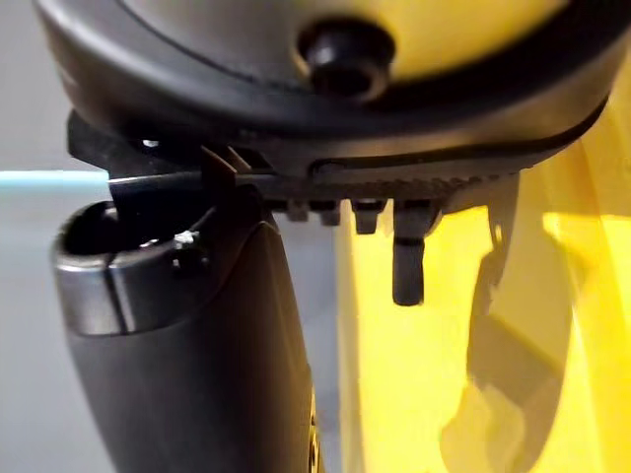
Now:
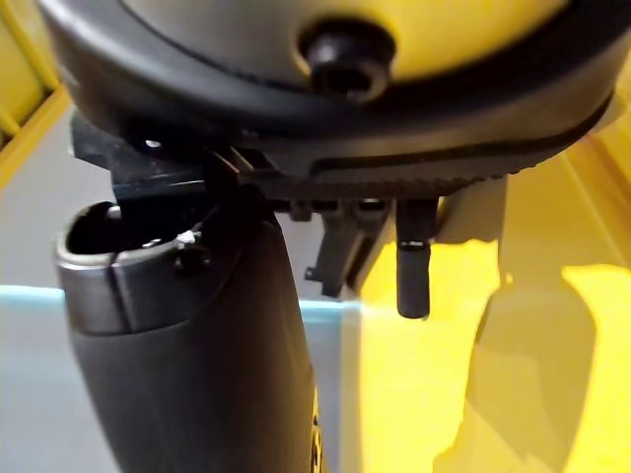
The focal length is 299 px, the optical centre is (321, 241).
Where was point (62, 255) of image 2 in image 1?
on the gripper
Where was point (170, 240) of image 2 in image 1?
on the gripper
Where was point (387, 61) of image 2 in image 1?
on the gripper
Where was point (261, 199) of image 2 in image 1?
on the gripper
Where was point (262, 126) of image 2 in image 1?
on the gripper
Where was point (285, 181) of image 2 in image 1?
on the gripper
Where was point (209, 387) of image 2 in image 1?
on the gripper
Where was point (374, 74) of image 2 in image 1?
on the gripper
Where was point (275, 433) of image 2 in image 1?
on the gripper
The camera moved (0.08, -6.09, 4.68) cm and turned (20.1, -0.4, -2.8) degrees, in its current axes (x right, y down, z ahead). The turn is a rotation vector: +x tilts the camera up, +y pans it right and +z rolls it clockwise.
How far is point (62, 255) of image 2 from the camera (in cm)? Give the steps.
Match in image 1: it moves with the camera, so can't triangulate
Estimated depth ≈ 5.0 cm
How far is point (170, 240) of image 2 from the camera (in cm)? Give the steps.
Match in image 1: it moves with the camera, so can't triangulate
Estimated depth ≈ 5.3 cm
